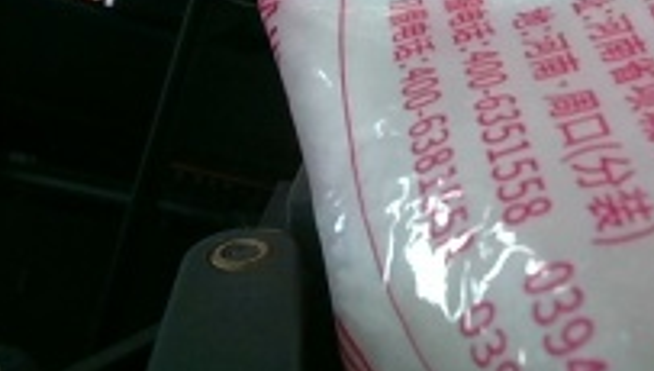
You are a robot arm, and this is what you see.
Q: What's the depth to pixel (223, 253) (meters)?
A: About 0.08 meters
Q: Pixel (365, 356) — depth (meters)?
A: About 0.08 meters
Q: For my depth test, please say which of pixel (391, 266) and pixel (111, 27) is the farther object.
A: Pixel (111, 27)
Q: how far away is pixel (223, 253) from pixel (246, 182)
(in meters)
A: About 1.98 meters
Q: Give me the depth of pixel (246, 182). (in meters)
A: About 2.05 meters
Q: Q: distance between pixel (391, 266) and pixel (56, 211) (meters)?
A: About 1.88 meters
